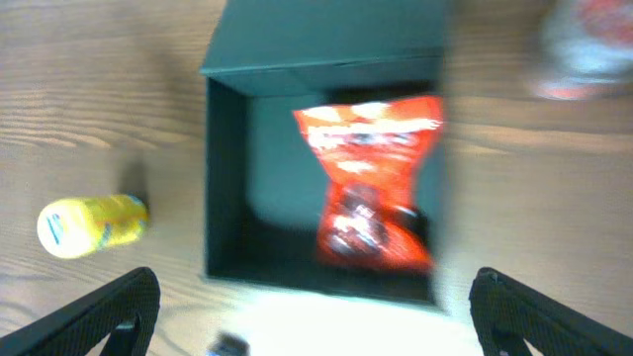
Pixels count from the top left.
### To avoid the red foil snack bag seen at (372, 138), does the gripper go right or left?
left

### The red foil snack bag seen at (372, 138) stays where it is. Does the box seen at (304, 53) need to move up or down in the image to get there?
down

